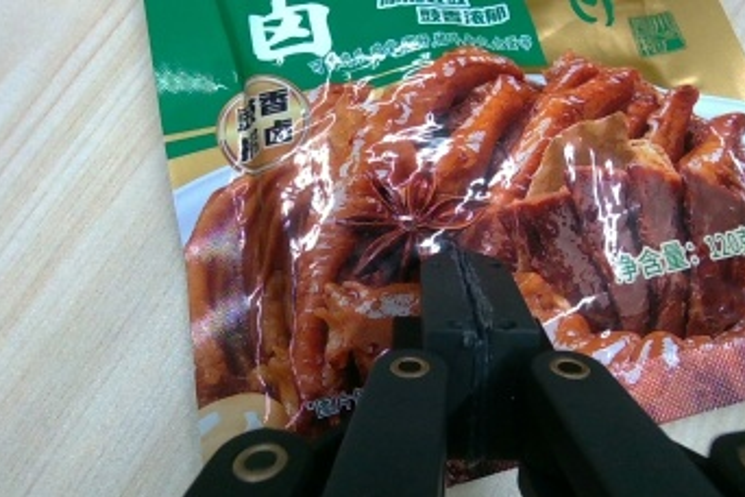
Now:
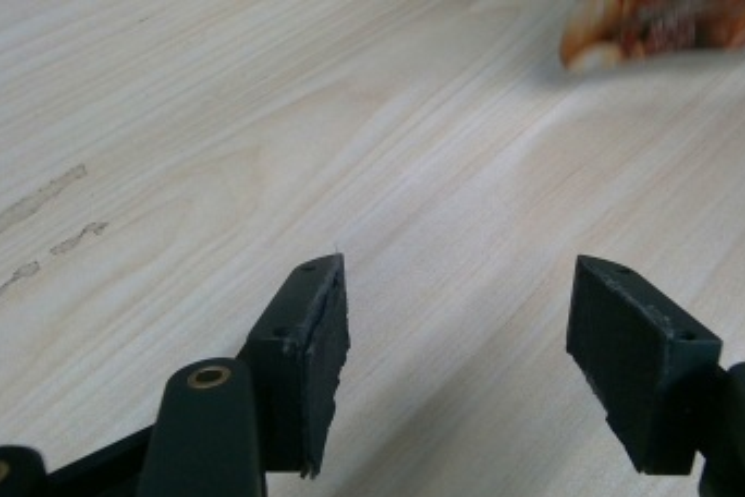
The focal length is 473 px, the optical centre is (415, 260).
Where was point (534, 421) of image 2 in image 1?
hidden
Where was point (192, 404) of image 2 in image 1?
on the gripper
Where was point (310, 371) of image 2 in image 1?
on the gripper
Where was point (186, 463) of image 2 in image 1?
on the gripper
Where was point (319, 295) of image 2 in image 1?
on the gripper
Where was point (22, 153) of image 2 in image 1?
out of view
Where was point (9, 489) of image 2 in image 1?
on the gripper
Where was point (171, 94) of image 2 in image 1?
out of view
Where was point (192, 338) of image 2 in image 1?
out of view
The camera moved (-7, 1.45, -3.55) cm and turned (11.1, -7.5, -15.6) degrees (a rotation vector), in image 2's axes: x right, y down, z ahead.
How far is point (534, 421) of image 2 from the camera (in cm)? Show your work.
Same point in image 1: hidden, so can't triangulate
Depth by eye ~ 13.4 cm
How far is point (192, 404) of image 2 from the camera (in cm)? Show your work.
Same point in image 1: it moves with the camera, so can't triangulate
Depth by eye ~ 6.1 cm
